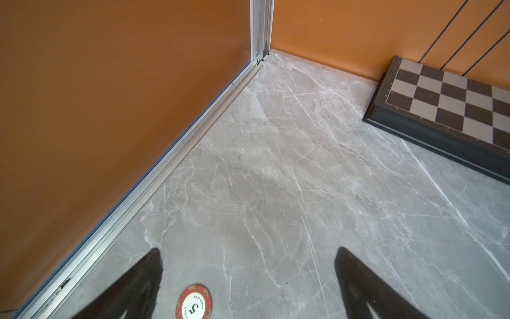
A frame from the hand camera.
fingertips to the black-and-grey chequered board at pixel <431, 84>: 17.0 inches
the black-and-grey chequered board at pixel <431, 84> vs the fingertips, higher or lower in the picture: higher
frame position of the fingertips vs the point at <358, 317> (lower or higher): higher
